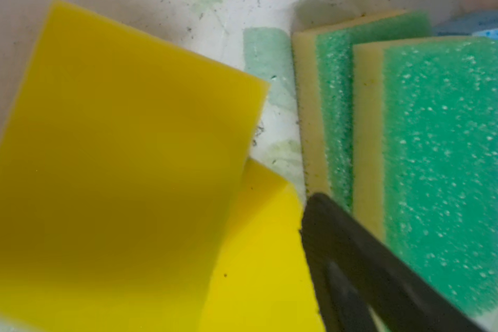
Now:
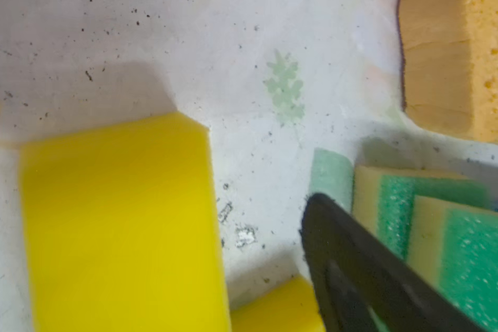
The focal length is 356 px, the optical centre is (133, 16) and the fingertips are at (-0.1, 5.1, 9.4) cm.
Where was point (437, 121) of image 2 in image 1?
out of view
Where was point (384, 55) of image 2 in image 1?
out of view
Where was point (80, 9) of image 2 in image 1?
out of view
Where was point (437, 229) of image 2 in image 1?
[377, 73]
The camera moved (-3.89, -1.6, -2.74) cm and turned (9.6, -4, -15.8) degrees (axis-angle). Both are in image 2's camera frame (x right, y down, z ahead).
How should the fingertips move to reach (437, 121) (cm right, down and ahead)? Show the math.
Match in image 1: out of view, so can't triangulate
Estimated depth ≈ 17.9 cm
Right of the camera ≈ 15.4 cm
Down from the camera ≈ 5.0 cm
Offset = (right, down, depth) - fingertips = (15.4, 5.0, 17.9) - (-0.1, 5.1, 9.4) = (15.5, -0.1, 8.5) cm
Is that point where the fingertips would close? no
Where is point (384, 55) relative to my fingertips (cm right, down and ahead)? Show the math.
Match in image 1: out of view, so can't triangulate
Estimated depth ≈ 19.5 cm
Right of the camera = (x - centre x) * depth / focal length = (384 - 133) * 19.5 / 356 = 13.7 cm
Down from the camera = (y - centre y) * depth / focal length = (55 - 16) * 19.5 / 356 = 2.1 cm
Offset = (right, down, depth) - fingertips = (13.7, 2.1, 19.5) - (-0.1, 5.1, 9.4) = (13.8, -3.0, 10.1) cm
Is that point where the fingertips would close? no
